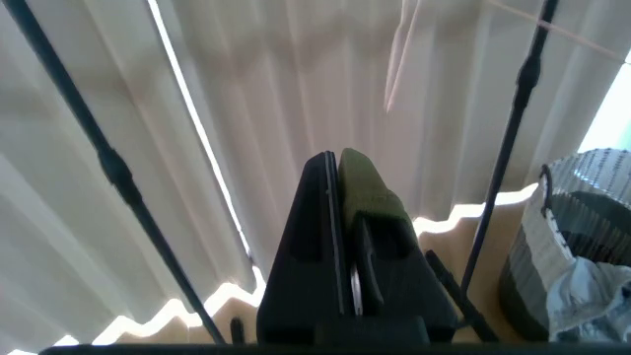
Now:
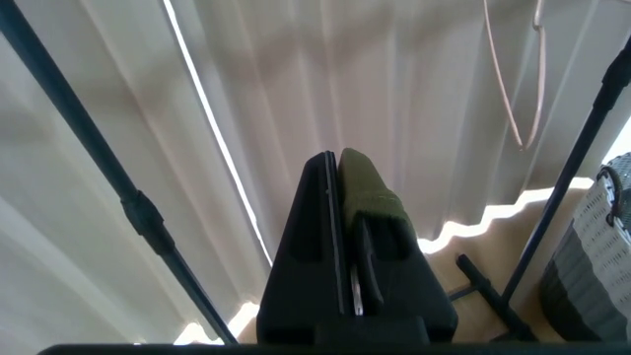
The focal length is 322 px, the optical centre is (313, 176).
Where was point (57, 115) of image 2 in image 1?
[58, 96]
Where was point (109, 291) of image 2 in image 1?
[98, 260]
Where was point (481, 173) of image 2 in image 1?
[447, 172]
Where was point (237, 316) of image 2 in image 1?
[214, 294]
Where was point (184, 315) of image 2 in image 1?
[166, 290]
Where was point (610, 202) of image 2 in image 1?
[544, 196]
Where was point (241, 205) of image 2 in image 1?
[218, 187]
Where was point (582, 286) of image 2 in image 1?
[525, 276]
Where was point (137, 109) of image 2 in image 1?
[127, 95]
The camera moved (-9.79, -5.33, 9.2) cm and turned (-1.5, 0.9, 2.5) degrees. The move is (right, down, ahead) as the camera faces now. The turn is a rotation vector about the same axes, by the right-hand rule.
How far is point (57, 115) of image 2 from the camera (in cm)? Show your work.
Match in image 1: (58, 96)
Lens distortion: small
With the camera's turn undone = (58, 96) rotated by (1.5, -0.9, -2.5) degrees = (44, 97)
Disparity in y = 97 - 115 = -18 px
Pixels from centre = 97 - 176 = -79 px
Depth = (focal length * move down - pixels from centre * move ahead) / disparity = (322 * (-5.33) - (-79) * 9.2) / (-18) = (-1716.26 - (-726.8)) / (-18) = -989.46 / (-18) = 55.0 cm
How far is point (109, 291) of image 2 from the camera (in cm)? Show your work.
Match in image 1: (98, 260)
Lens distortion: small
With the camera's turn undone = (98, 260) rotated by (1.5, -0.9, -2.5) degrees = (96, 261)
Disparity in y = 261 - 291 = -30 px
Pixels from centre = 261 - 176 = 85 px
Depth = (focal length * move down - pixels from centre * move ahead) / disparity = (322 * (-5.33) - 85 * 9.2) / (-30) = (-1716.26 - 782) / (-30) = -2498.26 / (-30) = 83.3 cm
